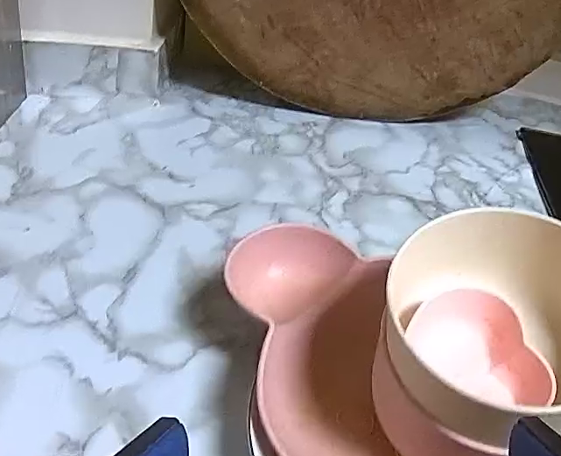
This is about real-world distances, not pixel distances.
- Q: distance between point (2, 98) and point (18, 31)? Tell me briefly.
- Just about 6.4 cm.
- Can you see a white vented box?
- no
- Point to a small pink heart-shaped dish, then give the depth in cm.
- (472, 346), 29.7 cm
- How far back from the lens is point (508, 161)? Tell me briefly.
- Maybe 59.0 cm.
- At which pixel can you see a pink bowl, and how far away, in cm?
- (428, 433), 25.9 cm
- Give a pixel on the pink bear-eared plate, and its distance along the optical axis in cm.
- (288, 271), 36.6 cm
